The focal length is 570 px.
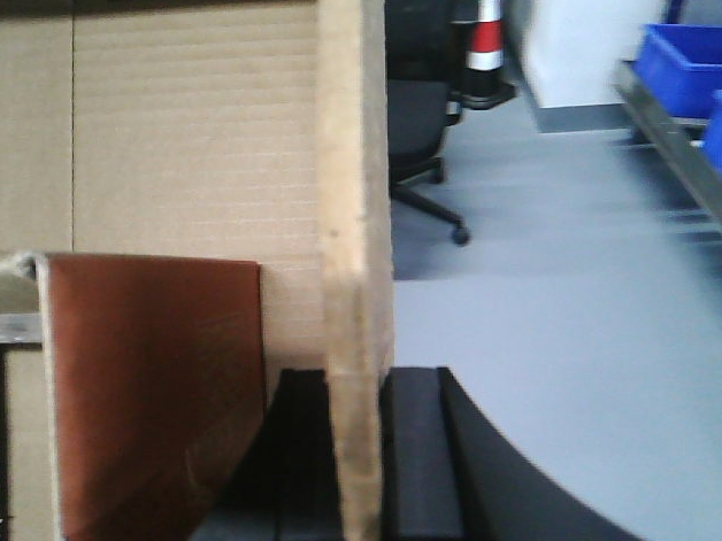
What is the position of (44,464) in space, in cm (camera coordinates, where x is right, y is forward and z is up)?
(-14.1, 25.9, -8.7)

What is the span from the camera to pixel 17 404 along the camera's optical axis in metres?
0.269

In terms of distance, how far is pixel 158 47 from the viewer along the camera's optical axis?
0.283m

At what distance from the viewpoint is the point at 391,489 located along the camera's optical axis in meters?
0.078

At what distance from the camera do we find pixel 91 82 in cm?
28.7

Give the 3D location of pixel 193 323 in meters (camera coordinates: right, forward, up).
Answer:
(-0.050, 0.171, -0.016)

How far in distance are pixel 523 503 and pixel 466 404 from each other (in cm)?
2.8

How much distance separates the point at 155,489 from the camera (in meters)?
0.149

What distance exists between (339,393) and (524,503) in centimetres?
2.6

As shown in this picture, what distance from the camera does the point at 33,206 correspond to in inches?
11.38

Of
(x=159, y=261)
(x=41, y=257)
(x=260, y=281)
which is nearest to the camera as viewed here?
(x=41, y=257)

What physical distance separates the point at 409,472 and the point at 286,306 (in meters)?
0.193

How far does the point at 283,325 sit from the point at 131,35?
0.540 ft

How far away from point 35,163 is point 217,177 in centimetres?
9.9

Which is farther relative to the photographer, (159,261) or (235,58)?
(235,58)

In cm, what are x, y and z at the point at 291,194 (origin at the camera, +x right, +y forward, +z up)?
(-3.4, 27.7, 3.7)

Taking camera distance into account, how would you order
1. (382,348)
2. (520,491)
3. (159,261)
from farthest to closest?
(159,261)
(382,348)
(520,491)

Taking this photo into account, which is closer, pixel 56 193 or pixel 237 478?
pixel 237 478

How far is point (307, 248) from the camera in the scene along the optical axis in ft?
0.908

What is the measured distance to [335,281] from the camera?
73 millimetres

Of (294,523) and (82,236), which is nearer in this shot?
(294,523)

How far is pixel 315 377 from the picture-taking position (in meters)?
0.105

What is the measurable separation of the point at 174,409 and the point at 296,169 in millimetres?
151
